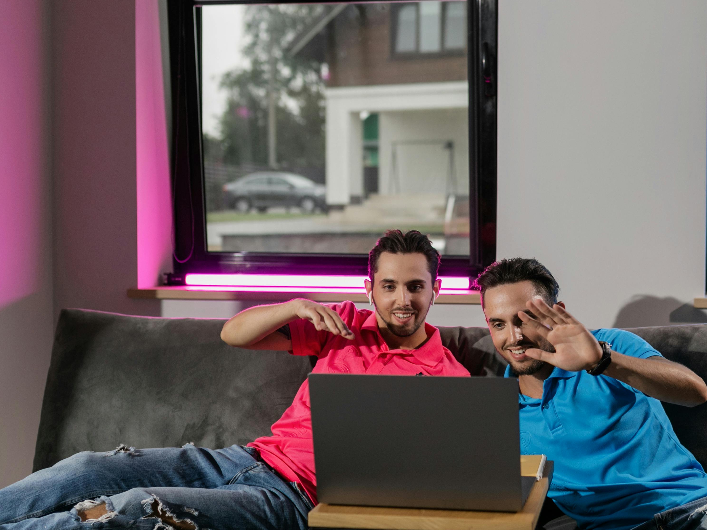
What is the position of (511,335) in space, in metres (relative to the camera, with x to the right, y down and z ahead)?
(0.35, 0.16, 1.72)

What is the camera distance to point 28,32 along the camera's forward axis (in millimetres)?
2692

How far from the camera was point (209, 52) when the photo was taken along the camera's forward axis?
2.93 m

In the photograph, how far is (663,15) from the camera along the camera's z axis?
2.33 meters

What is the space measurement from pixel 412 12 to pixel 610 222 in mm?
1005

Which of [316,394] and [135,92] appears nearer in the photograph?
[316,394]

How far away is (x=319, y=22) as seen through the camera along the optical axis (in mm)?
2811

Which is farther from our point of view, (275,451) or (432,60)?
(432,60)

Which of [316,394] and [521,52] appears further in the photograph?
[521,52]

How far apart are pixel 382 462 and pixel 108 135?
1920 millimetres

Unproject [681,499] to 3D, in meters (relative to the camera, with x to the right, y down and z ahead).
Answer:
(0.67, 0.48, 1.56)

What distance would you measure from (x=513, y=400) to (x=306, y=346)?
1.02 metres

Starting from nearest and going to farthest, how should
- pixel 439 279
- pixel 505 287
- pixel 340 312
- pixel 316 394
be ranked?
pixel 316 394, pixel 505 287, pixel 340 312, pixel 439 279

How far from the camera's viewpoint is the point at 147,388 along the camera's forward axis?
2.22 m

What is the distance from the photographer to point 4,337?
2618 millimetres

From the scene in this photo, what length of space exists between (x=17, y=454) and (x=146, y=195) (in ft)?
3.15

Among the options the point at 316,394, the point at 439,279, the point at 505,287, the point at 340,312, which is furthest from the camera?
the point at 439,279

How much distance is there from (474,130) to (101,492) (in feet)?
5.24

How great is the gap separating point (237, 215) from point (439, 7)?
103cm

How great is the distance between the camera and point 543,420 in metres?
1.72

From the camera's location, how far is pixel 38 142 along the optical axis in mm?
2741

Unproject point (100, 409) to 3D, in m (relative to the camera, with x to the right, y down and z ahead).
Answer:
(-0.69, 0.40, 2.23)

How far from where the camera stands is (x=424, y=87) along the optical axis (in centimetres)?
276
